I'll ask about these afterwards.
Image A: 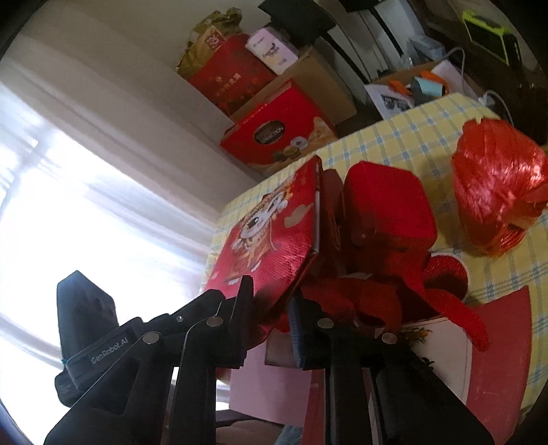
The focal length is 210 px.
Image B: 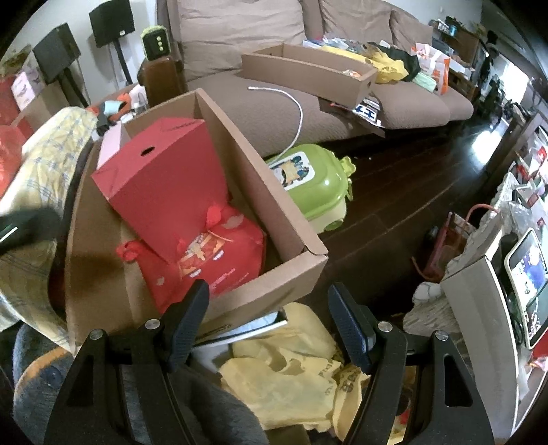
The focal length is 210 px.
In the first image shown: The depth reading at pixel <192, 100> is 570 mm.
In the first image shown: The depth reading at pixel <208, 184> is 563 mm.
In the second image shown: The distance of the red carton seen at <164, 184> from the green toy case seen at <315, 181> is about 336 mm.
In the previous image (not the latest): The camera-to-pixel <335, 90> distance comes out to 559 mm.
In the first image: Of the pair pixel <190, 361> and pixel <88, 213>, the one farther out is pixel <88, 213>.
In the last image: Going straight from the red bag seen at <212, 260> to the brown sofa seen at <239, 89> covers 503 mm.
